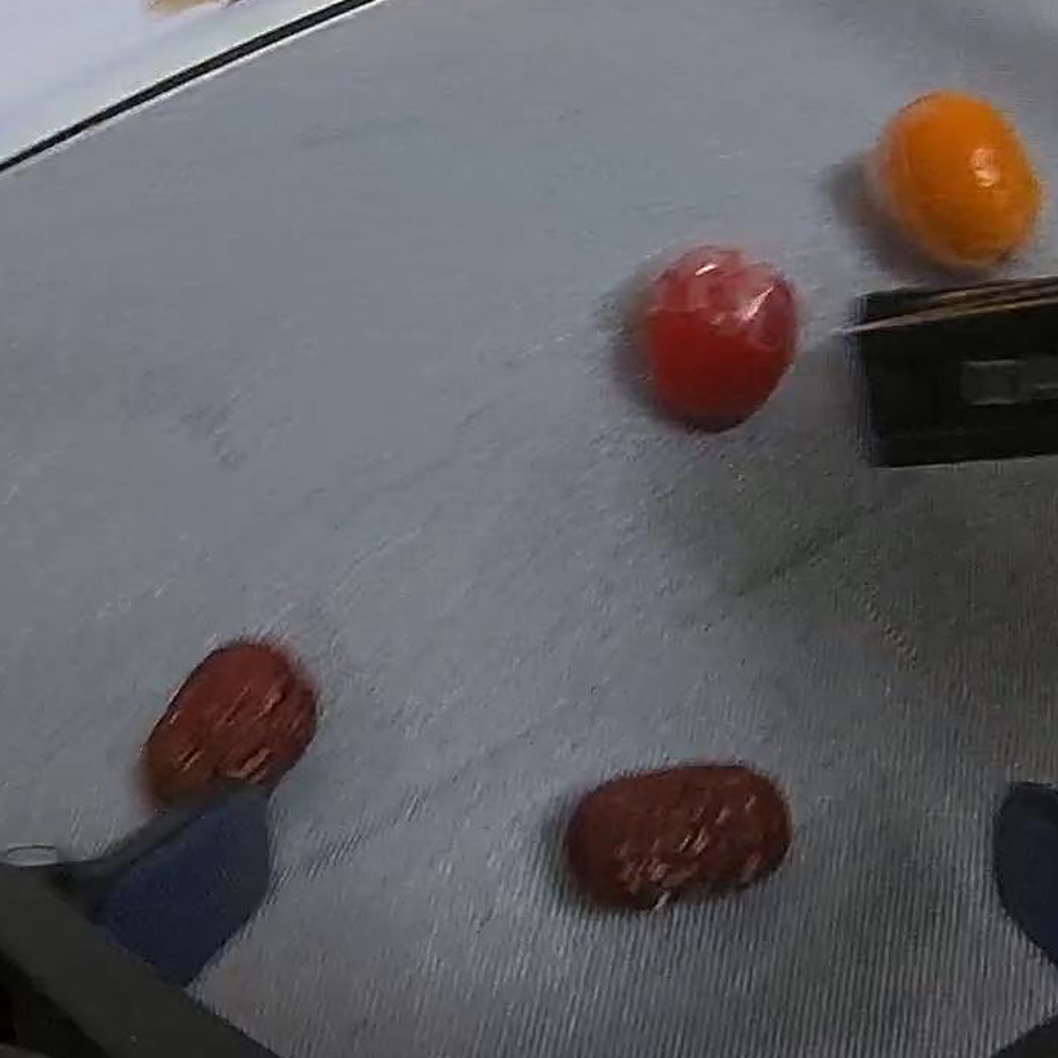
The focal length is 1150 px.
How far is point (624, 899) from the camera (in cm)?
15.9
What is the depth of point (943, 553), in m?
0.199
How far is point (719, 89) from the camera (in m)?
0.265
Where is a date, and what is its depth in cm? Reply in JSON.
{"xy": [676, 833], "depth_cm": 16.0}
